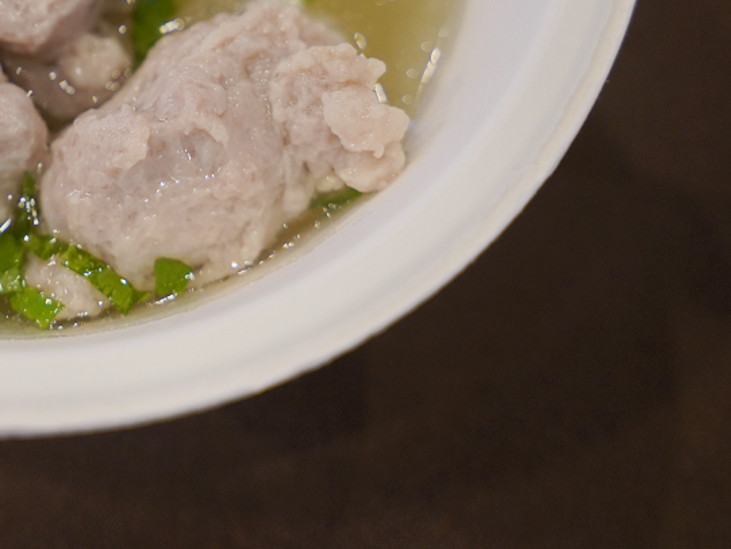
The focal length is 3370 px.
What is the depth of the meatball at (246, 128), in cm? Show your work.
Endpoints: (60, 235), (375, 58)
Actual size ≈ 4.1 cm
Size in pixels = sqrt((375 - 60)^2 + (235 - 58)^2) = 361 px
Depth = focal length * actual size / size in pixels = 3370 * 4.1 / 361 = 38.3 cm
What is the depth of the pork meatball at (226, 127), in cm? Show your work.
Endpoints: (66, 239), (379, 60)
Actual size ≈ 4.1 cm
Size in pixels = sqrt((379 - 66)^2 + (239 - 60)^2) = 361 px
Depth = focal length * actual size / size in pixels = 3370 * 4.1 / 361 = 38.3 cm
